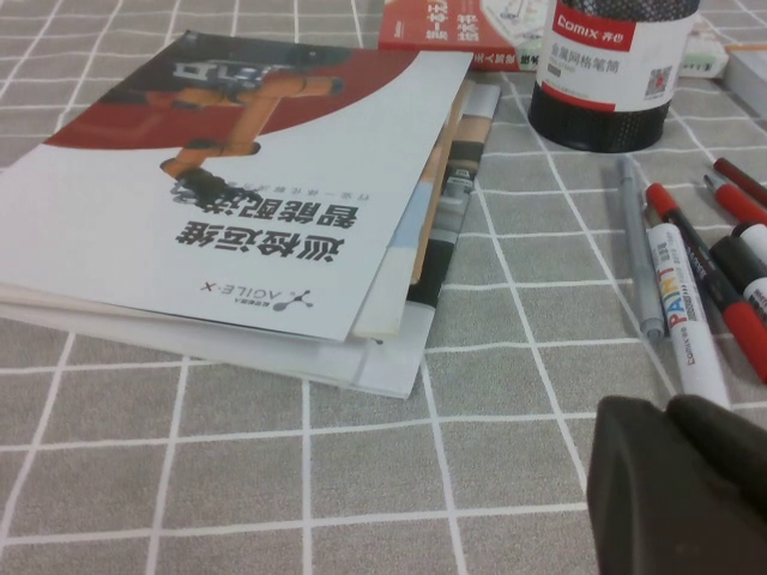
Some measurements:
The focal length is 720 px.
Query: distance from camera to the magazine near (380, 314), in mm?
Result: Approx. 291 mm.
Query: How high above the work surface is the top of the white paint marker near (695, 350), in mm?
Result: Approx. 15 mm.
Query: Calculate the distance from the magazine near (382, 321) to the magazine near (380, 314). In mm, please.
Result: Approx. 4 mm.
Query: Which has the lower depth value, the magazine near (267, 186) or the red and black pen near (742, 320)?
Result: The red and black pen.
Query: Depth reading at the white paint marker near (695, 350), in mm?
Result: Approx. 287 mm.
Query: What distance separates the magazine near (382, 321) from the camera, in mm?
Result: Approx. 288 mm.
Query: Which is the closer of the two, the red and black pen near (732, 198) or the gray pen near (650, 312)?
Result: The gray pen.
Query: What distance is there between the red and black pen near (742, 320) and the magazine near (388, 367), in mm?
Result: Approx. 150 mm.
